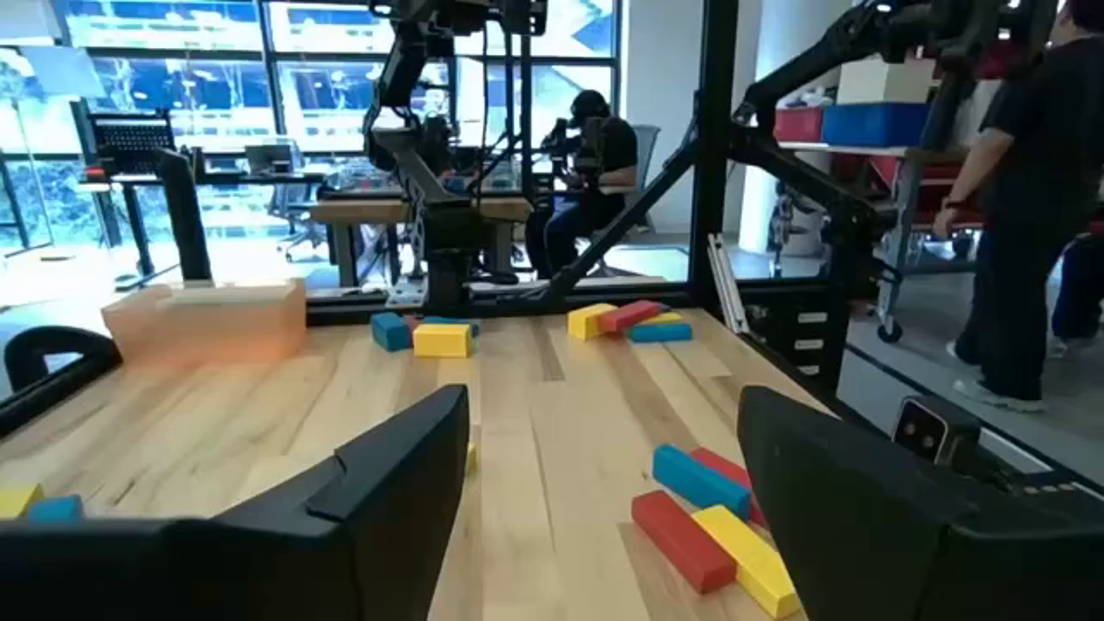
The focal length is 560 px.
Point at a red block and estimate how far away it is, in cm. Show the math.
Location: (683, 542)
Endpoints: (641, 496), (723, 585)
Size in the image = √((723 - 641)² + (585 - 496)²) = 121 px
Physical size ≈ 7.3 cm
Distance = focal length × physical size / size in the image = 560 × 7.3 / 121 = 33.8 cm
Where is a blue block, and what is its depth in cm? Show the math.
Location: (699, 483)
Endpoints: (654, 459), (749, 513)
Size in the image = √((749 - 654)² + (513 - 459)²) = 109 px
Physical size ≈ 7.4 cm
Distance = focal length × physical size / size in the image = 560 × 7.4 / 109 = 38.0 cm
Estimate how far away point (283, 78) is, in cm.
359.9
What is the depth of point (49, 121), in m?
3.40
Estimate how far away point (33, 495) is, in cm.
37.3
